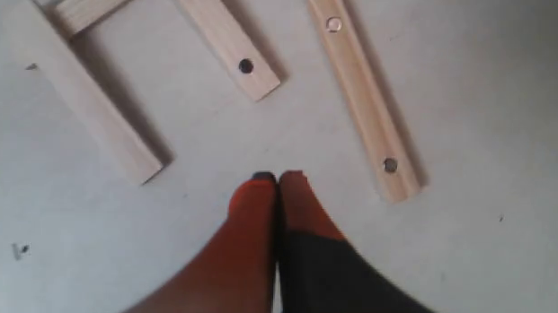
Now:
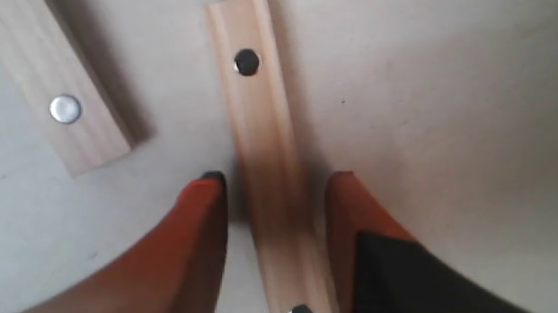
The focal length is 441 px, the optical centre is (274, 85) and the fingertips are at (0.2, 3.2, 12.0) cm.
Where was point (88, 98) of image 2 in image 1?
[255, 58]
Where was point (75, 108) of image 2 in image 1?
[250, 64]
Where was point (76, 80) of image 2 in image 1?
[249, 50]
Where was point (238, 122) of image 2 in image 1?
[335, 60]
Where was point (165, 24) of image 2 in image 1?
[286, 16]
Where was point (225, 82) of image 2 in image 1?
[324, 38]
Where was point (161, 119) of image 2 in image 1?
[293, 67]
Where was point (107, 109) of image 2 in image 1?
[266, 63]
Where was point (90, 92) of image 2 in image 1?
[256, 55]
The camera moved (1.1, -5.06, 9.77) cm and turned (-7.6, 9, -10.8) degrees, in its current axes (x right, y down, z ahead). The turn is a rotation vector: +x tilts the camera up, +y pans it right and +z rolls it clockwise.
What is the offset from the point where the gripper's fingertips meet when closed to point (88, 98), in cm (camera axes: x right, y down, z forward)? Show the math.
Same point in image 1: (255, 58)
Lens distortion: small
Corrected for the turn = (255, 58) rotated by (7.6, -9, 10.8) degrees = (195, -12)
Parallax in y = -12 - 98 = -110 px
Pixels from centre = -12 - 85 = -97 px
Depth = (focal length * move down - pixels from centre * move ahead) / parallax = (441 * (-5.06) - (-97) * 9.77) / (-110) = (-2231.46 - (-947.69)) / (-110) = -1283.77 / (-110) = 11.7 cm
Right of the camera = (x - centre x) * depth / focal length = (88 - 274) * 11.7 / 441 = -4.9 cm
Down from the camera = (y - centre y) * depth / focal length = (98 - 85) * 11.7 / 441 = 0.3 cm
Offset = (right, down, depth) - fingertips = (-4.9, 0.3, 11.7) - (0.2, 3.2, 12.0) = (-5.1, -2.9, -0.3) cm
Between the fingers? no
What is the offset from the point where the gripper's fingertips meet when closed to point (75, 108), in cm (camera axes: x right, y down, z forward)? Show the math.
Same point in image 1: (250, 64)
Lens distortion: small
Corrected for the turn = (250, 64) rotated by (7.6, -9, 10.8) degrees = (189, -7)
Parallax in y = -7 - 108 = -115 px
Pixels from centre = -7 - 85 = -92 px
Depth = (focal length * move down - pixels from centre * move ahead) / parallax = (441 * (-5.06) - (-92) * 9.77) / (-115) = (-2231.46 - (-898.84)) / (-115) = -1332.62 / (-115) = 11.6 cm
Right of the camera = (x - centre x) * depth / focal length = (75 - 274) * 11.6 / 441 = -5.2 cm
Down from the camera = (y - centre y) * depth / focal length = (108 - 85) * 11.6 / 441 = 0.6 cm
Offset = (right, down, depth) - fingertips = (-5.2, 0.6, 11.6) - (0.2, 3.2, 12.0) = (-5.4, -2.6, -0.4) cm
Between the fingers? no
